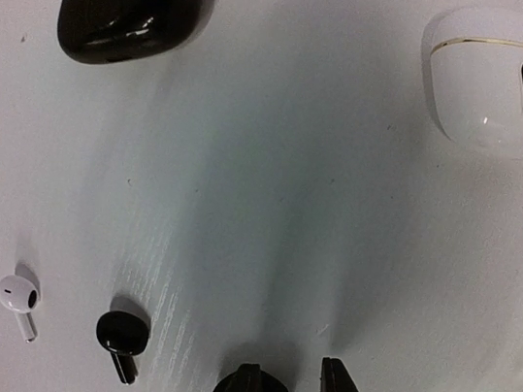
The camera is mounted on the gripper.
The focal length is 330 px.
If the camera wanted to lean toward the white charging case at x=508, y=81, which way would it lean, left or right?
right
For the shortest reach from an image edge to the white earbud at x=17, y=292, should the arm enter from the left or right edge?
left
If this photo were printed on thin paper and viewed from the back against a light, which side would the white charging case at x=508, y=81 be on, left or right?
left
